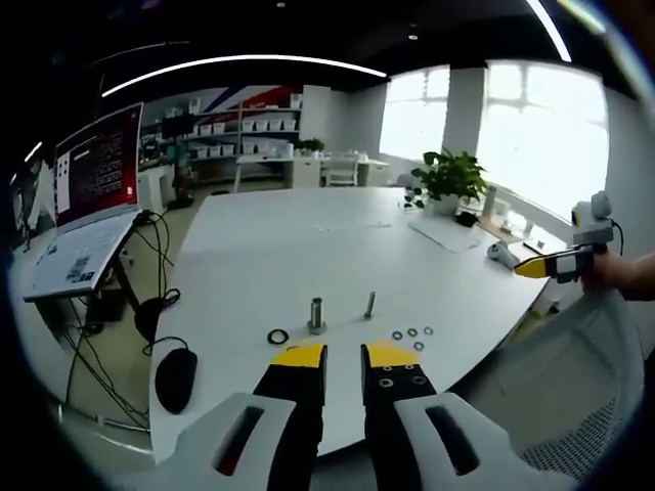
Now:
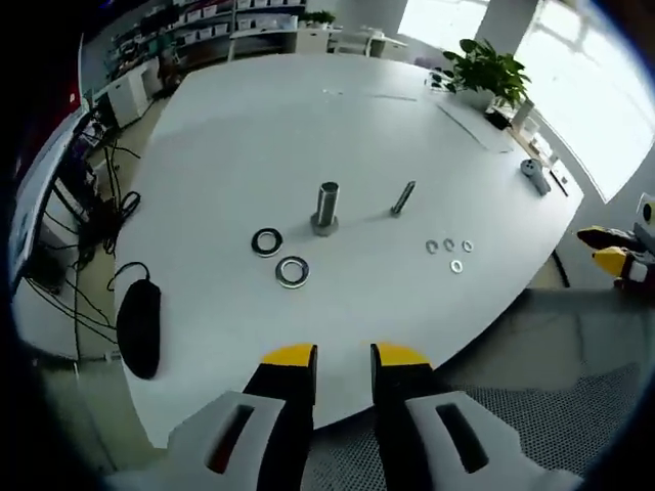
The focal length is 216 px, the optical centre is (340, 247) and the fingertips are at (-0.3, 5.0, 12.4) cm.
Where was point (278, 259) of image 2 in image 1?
[286, 348]
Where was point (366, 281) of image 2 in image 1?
[347, 360]
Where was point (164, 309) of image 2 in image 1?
[198, 370]
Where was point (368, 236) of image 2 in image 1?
[348, 333]
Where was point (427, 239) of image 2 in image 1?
[393, 331]
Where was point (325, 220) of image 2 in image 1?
[317, 324]
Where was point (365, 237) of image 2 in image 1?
[346, 334]
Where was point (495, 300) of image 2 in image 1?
[460, 364]
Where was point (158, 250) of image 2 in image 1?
[195, 332]
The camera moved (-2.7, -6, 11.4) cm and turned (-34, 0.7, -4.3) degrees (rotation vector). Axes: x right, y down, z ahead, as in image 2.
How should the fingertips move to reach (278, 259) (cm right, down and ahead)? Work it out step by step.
In image 1: (286, 348)
Lens distortion: too large to triangulate
Estimated depth ≈ 22.8 cm
Right of the camera ≈ -6.7 cm
Down from the camera ≈ 1.3 cm
From the fingertips = (right, down, depth) - fingertips = (-6.7, 1.3, 22.8) - (-0.3, 5.0, 12.4) = (-6.4, -3.7, 10.4) cm
Would the fingertips close on that exact spot? no
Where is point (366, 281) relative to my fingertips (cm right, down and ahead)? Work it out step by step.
In image 1: (347, 360)
Lens distortion: too large to triangulate
Estimated depth ≈ 23.2 cm
Right of the camera ≈ 2.9 cm
Down from the camera ≈ 3.8 cm
From the fingertips = (right, down, depth) - fingertips = (2.9, 3.8, 23.2) - (-0.3, 5.0, 12.4) = (3.2, -1.2, 10.8) cm
Would the fingertips close on that exact spot? no
